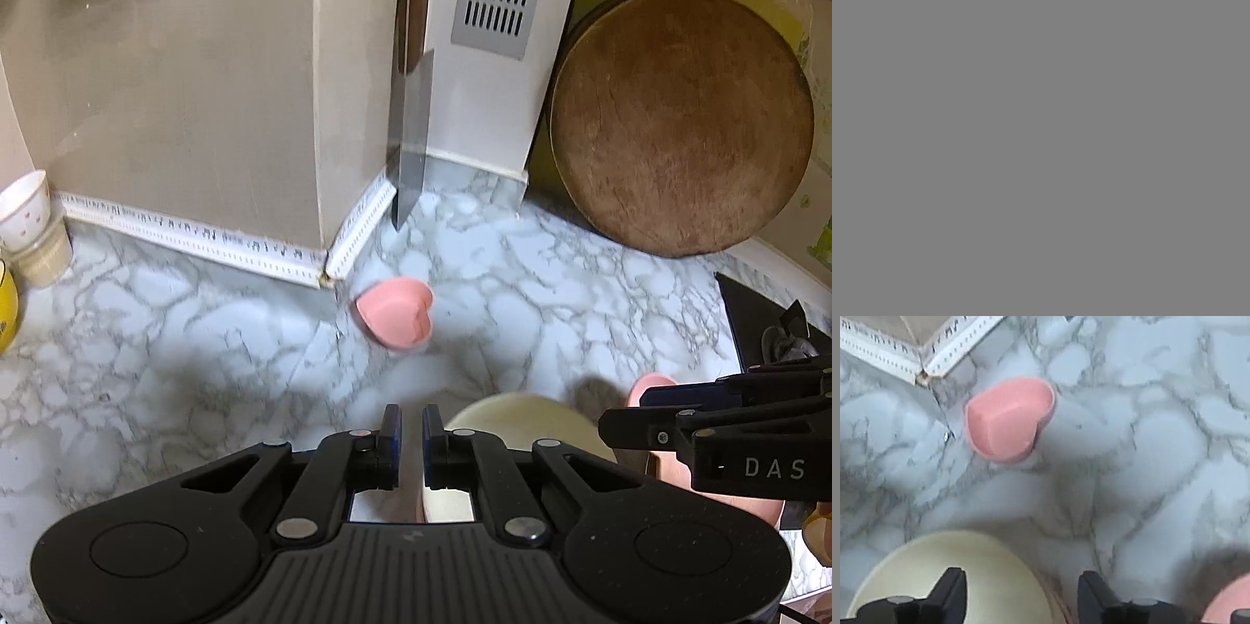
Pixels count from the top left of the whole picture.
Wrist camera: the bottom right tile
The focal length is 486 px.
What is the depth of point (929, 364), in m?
0.364
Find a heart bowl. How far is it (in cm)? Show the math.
Position in the image: (1011, 419)
Edge pixels: (982, 457), (1028, 376)
Size in the image = sqrt((1028 - 982)^2 + (457 - 376)^2) = 93 px
True size: about 7.5 cm
Depth = focal length * true size / size in the image = 486 * 7.5 / 93 = 39.2 cm
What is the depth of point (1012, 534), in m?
0.337
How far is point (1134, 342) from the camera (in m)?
0.405
